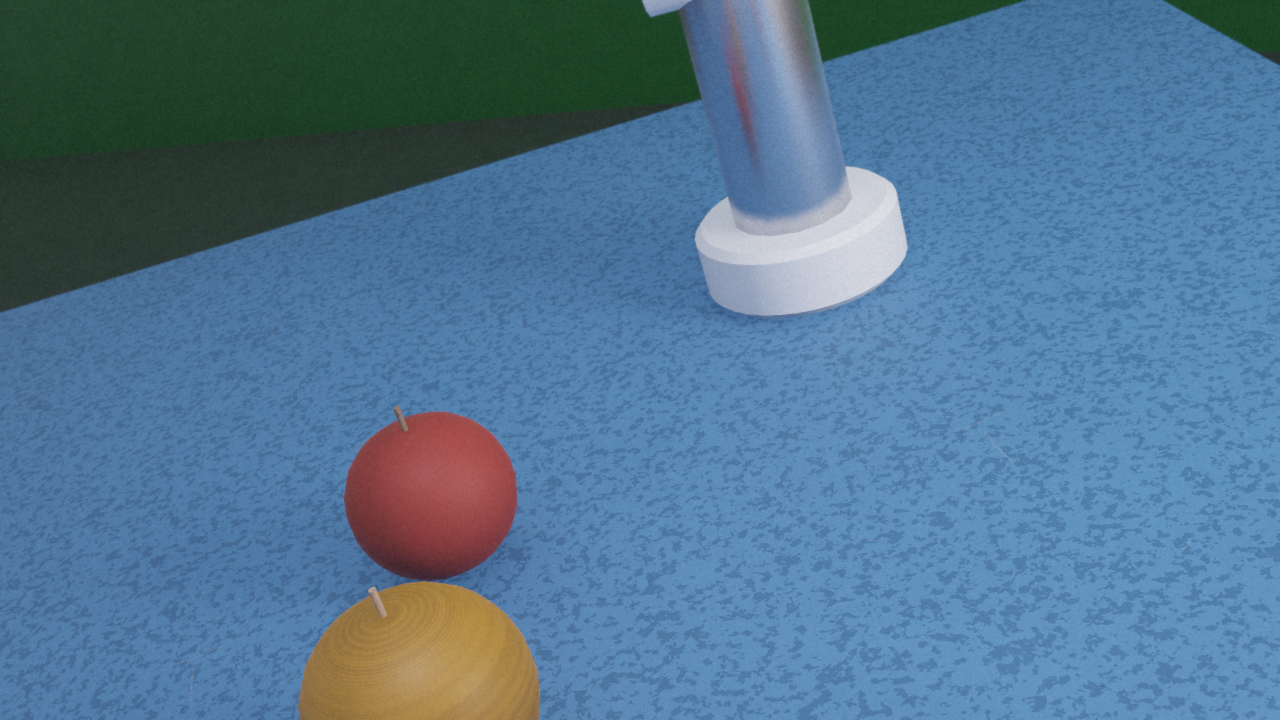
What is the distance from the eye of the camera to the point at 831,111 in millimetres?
708

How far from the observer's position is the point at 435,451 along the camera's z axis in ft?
1.893

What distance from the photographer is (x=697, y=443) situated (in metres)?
0.644

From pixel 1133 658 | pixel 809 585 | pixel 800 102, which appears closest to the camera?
pixel 1133 658

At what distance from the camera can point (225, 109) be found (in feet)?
11.623

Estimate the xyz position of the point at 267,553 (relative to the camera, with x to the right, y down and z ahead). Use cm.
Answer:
(-16.1, 8.3, 66.1)

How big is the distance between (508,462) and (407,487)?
4.6cm

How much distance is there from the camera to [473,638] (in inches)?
18.30

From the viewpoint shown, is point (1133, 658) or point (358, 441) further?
point (358, 441)

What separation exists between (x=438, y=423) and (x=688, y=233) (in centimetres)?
28.2

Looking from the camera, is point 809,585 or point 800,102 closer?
point 809,585

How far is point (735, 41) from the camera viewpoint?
0.672 metres

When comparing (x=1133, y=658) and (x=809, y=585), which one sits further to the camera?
(x=809, y=585)

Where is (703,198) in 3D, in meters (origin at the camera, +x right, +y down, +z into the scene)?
(0.036, -0.092, 0.872)

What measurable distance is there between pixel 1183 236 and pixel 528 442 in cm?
30.7

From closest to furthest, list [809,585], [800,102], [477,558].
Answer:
[809,585] < [477,558] < [800,102]

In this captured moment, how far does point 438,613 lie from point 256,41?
3.119m

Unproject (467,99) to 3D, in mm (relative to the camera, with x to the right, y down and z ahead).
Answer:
(-361, -545, 3203)

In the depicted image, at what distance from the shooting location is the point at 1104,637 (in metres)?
0.479

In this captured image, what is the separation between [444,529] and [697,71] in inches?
9.92

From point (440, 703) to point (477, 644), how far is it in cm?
2.2

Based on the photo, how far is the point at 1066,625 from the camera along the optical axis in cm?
48.8

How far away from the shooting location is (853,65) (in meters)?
0.997
